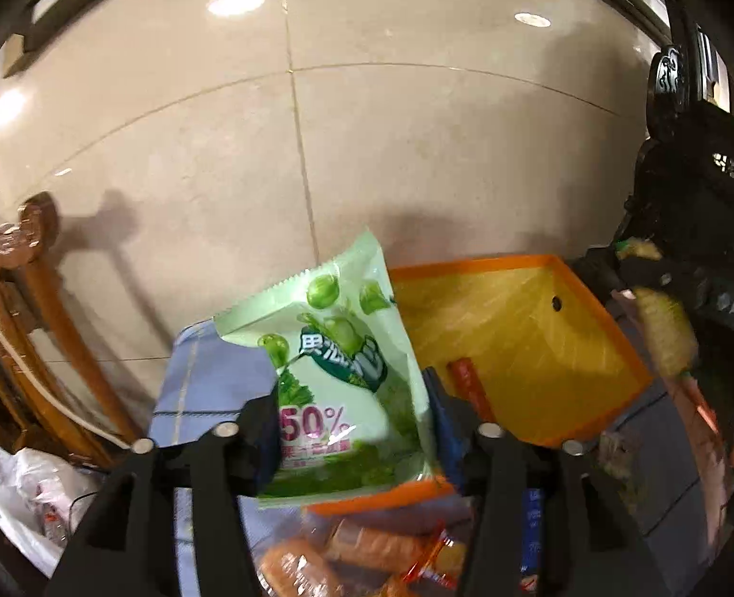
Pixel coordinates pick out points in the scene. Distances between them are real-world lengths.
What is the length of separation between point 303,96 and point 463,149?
0.648 ft

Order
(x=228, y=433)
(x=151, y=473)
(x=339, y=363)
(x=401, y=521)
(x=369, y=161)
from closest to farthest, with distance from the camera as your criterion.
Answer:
(x=151, y=473) < (x=228, y=433) < (x=339, y=363) < (x=401, y=521) < (x=369, y=161)

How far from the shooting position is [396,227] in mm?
375

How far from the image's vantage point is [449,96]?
0.884 feet

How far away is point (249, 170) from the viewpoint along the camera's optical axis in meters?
0.301

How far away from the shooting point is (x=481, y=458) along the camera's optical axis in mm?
69

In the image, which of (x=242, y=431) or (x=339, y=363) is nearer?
(x=242, y=431)

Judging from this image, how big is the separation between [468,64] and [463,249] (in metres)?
0.259

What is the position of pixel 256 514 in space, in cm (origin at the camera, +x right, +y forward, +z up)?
(-10.9, 22.0, -21.6)

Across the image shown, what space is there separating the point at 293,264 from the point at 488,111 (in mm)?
325

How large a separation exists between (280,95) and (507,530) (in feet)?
1.180

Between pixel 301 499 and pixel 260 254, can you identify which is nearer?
pixel 301 499

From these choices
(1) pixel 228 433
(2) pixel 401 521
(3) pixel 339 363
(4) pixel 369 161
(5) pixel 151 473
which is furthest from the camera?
(4) pixel 369 161

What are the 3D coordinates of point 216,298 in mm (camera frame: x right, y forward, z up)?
(-230, 409, 1)

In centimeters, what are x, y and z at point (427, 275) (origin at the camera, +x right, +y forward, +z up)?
(7.1, 33.9, 2.7)

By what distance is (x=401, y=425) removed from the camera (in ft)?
0.321

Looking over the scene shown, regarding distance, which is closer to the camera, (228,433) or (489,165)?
(228,433)

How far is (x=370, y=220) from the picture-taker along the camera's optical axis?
1.198ft

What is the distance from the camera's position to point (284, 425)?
93 mm

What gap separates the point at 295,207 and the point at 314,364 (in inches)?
11.08

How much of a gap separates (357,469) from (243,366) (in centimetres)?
30.8

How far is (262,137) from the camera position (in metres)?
0.280

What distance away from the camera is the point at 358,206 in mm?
351
